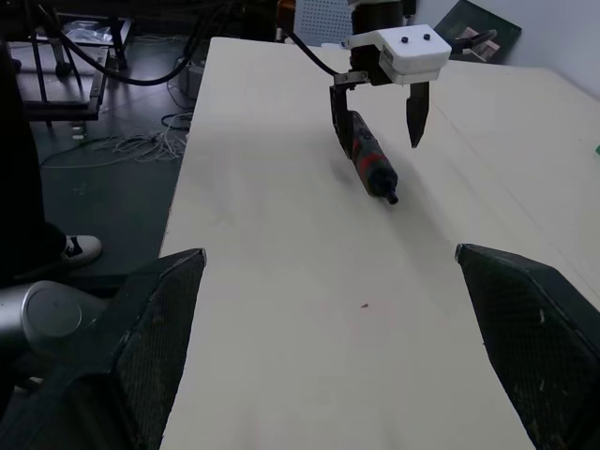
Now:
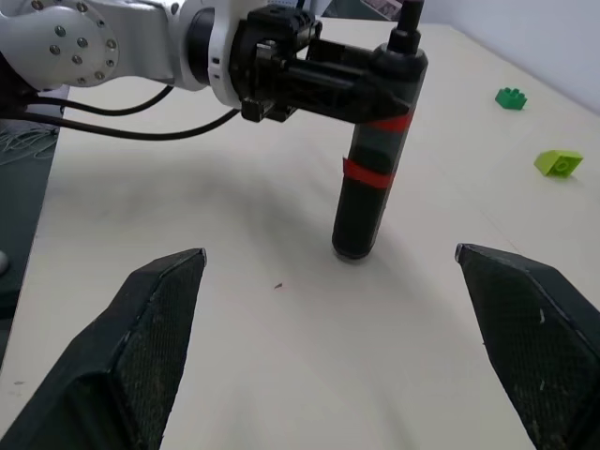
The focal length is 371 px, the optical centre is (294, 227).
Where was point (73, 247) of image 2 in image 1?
[184, 240]
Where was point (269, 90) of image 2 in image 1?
moved
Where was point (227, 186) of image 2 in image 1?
[317, 205]
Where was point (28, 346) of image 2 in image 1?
hidden
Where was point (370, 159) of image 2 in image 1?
moved
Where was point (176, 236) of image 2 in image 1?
[269, 244]
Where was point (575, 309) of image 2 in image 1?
on the gripper
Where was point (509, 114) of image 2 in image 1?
out of view
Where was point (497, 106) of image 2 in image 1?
[597, 156]
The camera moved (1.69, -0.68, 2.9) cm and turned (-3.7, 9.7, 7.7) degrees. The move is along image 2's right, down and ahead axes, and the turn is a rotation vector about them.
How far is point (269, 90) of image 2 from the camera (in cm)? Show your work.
In image 1: it moved, so can't triangulate
Estimated depth: about 21.2 cm
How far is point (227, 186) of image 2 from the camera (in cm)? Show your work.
In image 1: (317, 205)
Lens distortion: small
Corrected for the turn = (317, 205) rotated by (3.7, -9.7, -7.7) degrees = (249, 182)
Shift in x = 249 - 227 = 22 px
Pixels from centre = 249 - 294 = -45 px
Depth = (focal length * move right - pixels from centre * move ahead) / shift = (371 * 1.69 - (-45) * 2.9) / 22 = (626.99 - (-130.5)) / 22 = 757.49 / 22 = 34.4 cm
